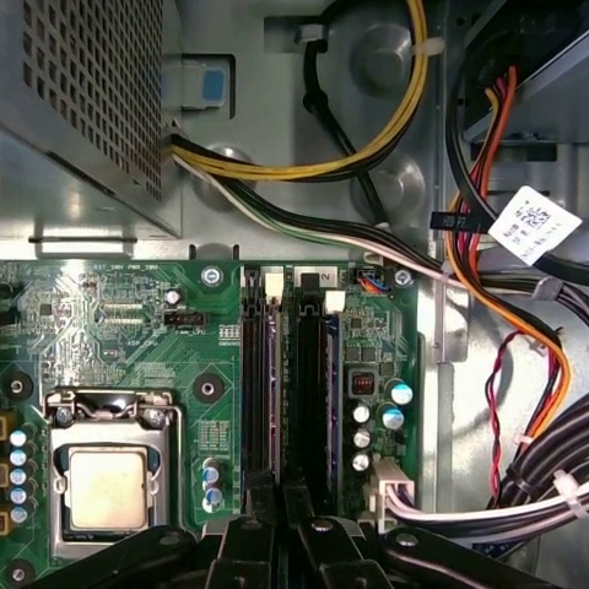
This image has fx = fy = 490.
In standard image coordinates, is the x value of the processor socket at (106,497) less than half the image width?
Yes.
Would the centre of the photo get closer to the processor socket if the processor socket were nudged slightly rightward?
Yes.
